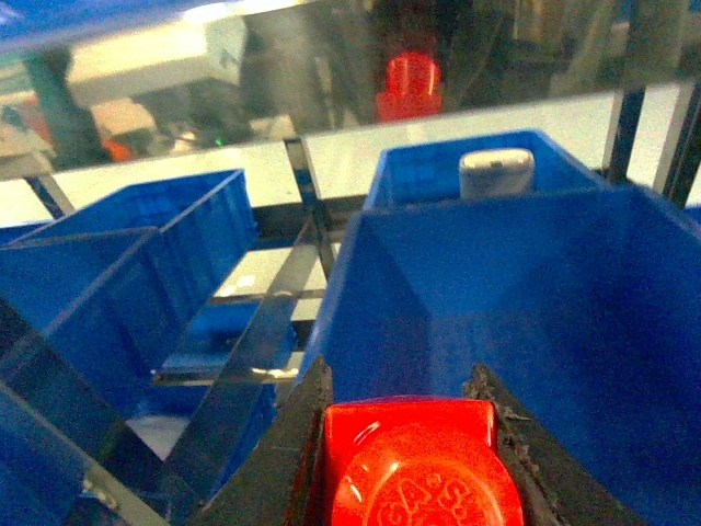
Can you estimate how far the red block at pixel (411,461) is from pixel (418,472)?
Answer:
Around 0.002 m
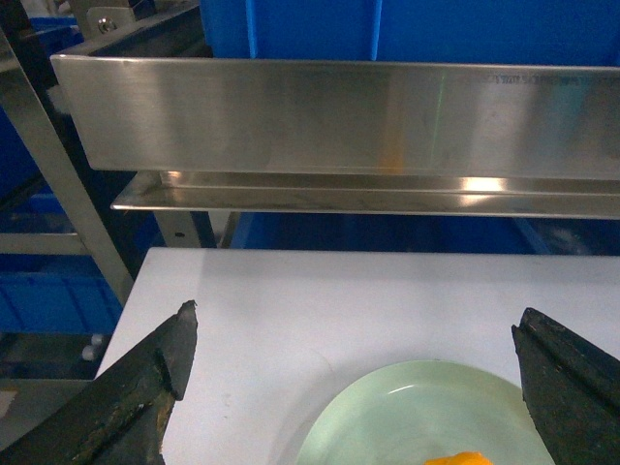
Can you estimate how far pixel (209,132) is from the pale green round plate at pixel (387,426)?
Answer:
Around 0.216 m
